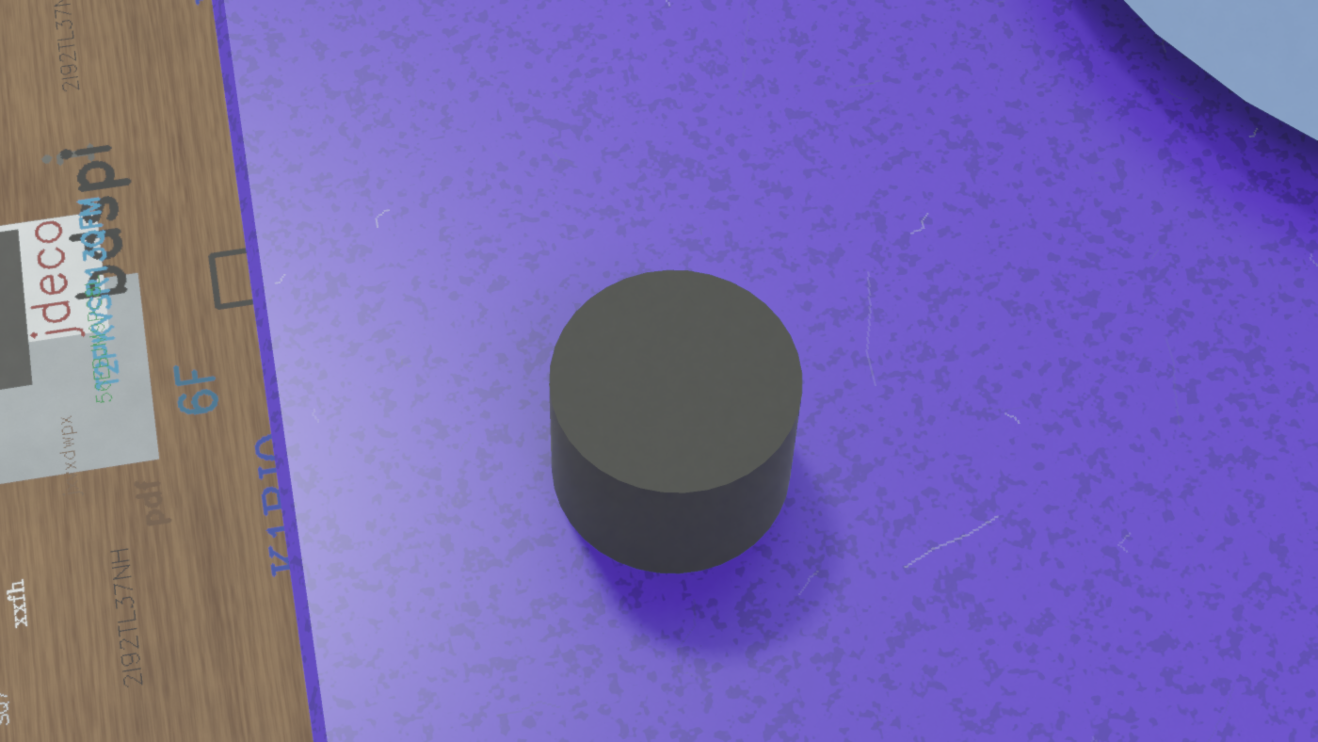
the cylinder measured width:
34 mm
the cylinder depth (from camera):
374 mm
